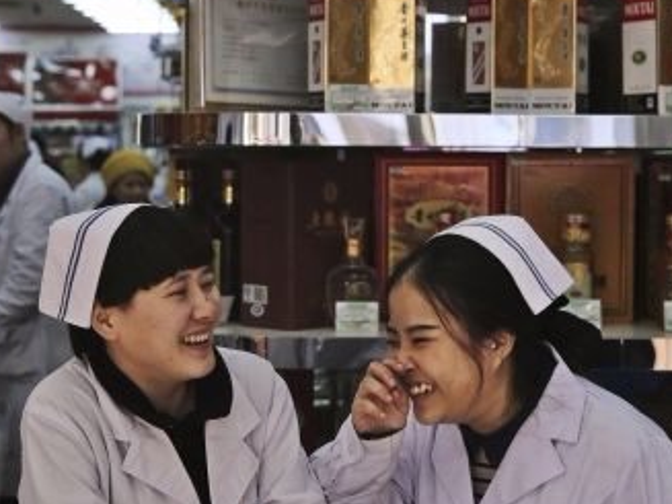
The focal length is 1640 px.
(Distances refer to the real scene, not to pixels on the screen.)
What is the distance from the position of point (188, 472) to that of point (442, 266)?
19.3 inches

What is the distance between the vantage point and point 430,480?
262 cm

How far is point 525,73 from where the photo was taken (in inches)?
141

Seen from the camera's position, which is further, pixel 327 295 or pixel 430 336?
pixel 327 295

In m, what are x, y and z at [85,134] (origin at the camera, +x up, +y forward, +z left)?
(1.76, 24.49, 3.77)

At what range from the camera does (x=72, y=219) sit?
2460 mm

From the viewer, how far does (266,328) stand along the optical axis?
3.66 metres

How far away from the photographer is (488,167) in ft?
12.0

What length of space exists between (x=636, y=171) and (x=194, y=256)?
160 centimetres

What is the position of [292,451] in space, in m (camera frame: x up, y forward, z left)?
(-0.31, 2.55, 0.07)

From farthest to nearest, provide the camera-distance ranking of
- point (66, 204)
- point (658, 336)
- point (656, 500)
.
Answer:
point (66, 204)
point (658, 336)
point (656, 500)

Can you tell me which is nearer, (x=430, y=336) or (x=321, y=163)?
(x=430, y=336)

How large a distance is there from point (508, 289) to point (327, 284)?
4.09 feet

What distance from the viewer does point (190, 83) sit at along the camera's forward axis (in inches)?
147

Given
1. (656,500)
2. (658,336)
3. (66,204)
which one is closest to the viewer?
(656,500)

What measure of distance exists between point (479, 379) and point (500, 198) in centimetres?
123

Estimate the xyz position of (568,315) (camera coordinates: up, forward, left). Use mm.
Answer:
(-100, 2586, -364)

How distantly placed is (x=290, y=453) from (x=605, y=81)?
160cm

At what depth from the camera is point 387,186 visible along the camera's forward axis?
364cm

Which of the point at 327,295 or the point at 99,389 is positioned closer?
the point at 99,389

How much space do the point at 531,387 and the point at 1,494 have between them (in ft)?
13.0

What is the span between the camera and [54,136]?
24184 millimetres

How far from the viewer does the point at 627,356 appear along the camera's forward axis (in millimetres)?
3526
